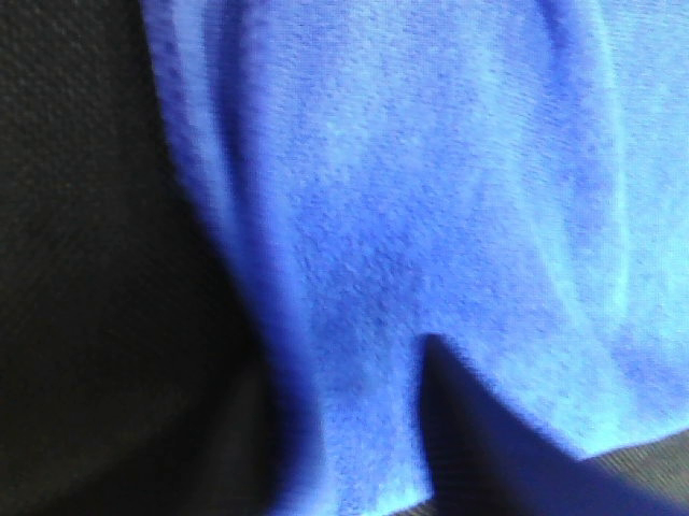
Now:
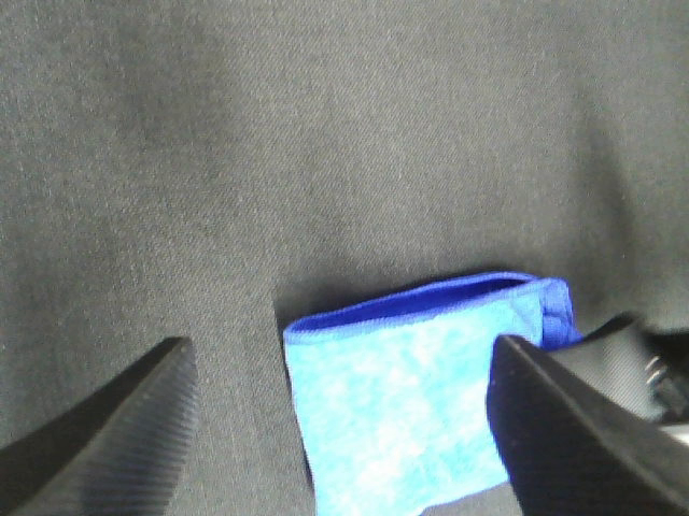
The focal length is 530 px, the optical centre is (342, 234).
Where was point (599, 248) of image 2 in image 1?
out of view
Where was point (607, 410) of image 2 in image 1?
on the gripper
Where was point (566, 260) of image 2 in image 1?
out of view
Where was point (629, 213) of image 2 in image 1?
out of view
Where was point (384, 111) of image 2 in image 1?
out of view
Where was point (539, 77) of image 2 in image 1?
out of view
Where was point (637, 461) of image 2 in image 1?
on the gripper
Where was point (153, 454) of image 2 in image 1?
on the gripper
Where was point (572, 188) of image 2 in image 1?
out of view
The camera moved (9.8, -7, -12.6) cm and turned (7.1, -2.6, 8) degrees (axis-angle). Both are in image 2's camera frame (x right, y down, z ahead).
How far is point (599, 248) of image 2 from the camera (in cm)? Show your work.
Match in image 1: out of view, so can't triangulate
Depth by eye ≈ 36.4 cm
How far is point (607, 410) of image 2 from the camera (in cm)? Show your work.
Match in image 1: it moves with the camera, so can't triangulate
Depth by eye ≈ 8.6 cm
